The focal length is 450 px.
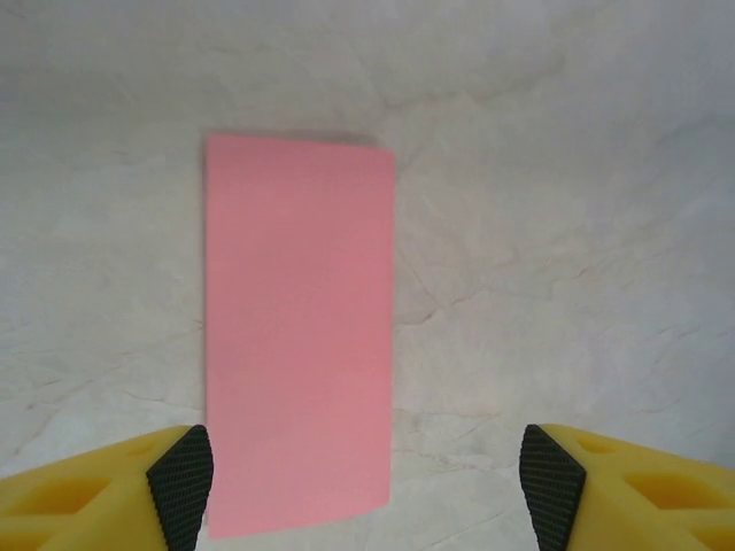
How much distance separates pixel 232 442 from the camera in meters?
0.22

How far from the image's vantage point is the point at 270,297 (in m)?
0.23

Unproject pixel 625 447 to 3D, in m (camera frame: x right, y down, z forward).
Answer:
(0.045, 0.029, 0.077)

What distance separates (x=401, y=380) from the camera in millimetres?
264

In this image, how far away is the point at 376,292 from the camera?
25.4cm

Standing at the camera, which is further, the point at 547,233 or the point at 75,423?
the point at 547,233

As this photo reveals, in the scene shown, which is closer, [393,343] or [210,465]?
[210,465]

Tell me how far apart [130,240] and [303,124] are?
101 mm

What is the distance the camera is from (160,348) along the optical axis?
0.673 ft

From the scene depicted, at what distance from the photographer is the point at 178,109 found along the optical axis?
0.20m

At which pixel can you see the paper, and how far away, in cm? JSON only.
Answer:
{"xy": [299, 333], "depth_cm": 23.5}

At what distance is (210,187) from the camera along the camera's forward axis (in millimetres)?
212

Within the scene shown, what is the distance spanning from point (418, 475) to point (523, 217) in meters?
0.18

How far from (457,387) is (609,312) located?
0.15 metres

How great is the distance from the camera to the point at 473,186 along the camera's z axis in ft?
0.93

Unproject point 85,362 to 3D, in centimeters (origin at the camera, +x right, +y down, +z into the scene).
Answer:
(-11.8, 3.7, 19.2)

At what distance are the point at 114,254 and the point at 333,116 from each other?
0.418 feet

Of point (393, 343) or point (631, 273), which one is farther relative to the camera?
point (631, 273)
